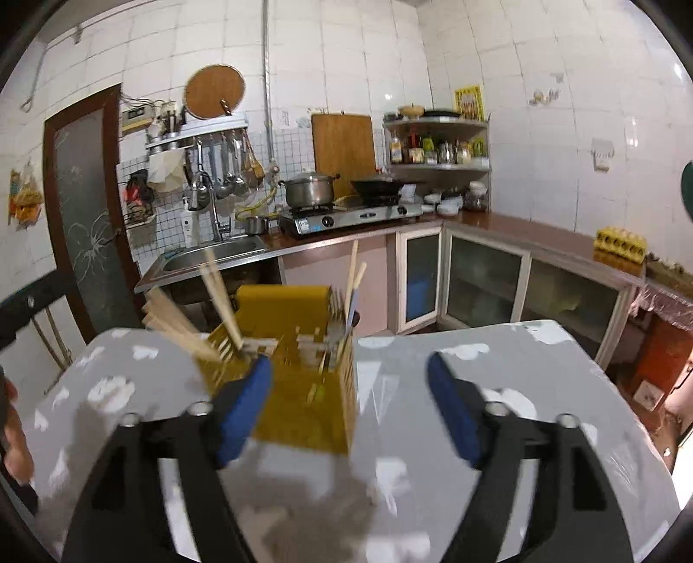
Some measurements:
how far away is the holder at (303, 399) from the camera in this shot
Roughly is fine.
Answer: 22 cm from the camera.
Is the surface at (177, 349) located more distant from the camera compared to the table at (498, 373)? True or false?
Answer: True
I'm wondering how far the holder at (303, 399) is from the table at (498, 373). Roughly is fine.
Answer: Just about 28 cm.
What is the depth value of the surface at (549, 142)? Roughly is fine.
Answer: I'd estimate 108 cm.
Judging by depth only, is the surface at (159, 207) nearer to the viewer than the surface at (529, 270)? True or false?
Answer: False
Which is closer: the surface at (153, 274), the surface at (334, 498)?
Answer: The surface at (334, 498), by the look of it.
